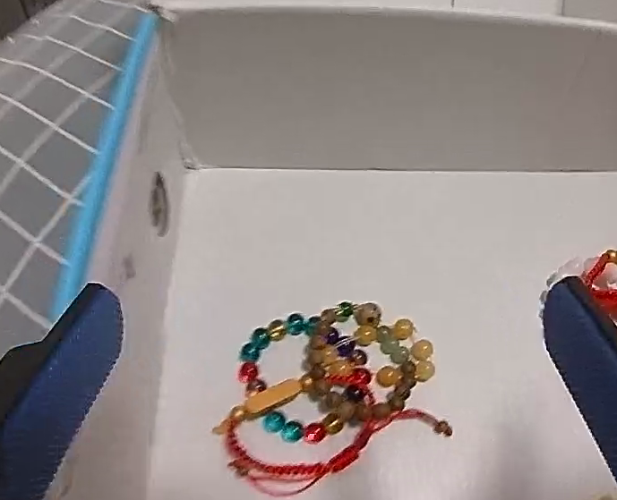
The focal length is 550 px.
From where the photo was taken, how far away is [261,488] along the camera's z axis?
237mm

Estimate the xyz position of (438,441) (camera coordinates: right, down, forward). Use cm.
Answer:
(6.0, 9.4, 25.0)

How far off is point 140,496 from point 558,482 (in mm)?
194

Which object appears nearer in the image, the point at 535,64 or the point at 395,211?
the point at 535,64

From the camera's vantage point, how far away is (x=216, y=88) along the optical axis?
28.0 cm

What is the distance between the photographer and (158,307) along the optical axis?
0.268 meters

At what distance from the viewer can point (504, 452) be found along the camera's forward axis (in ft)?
0.806

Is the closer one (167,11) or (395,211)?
(167,11)

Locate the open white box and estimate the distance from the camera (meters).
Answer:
(425,102), 0.291 meters

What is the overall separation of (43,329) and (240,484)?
0.131 meters

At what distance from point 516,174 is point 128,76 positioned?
0.249 meters

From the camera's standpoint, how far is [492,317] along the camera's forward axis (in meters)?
0.286

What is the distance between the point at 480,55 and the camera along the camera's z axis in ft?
0.866

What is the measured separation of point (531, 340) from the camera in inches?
10.95

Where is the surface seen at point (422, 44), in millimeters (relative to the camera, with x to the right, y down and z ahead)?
(57, -102, 257)

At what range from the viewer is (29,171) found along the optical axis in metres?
0.321

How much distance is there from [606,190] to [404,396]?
0.204 meters

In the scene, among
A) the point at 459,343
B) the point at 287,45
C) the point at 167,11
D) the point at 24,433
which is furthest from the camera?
the point at 459,343
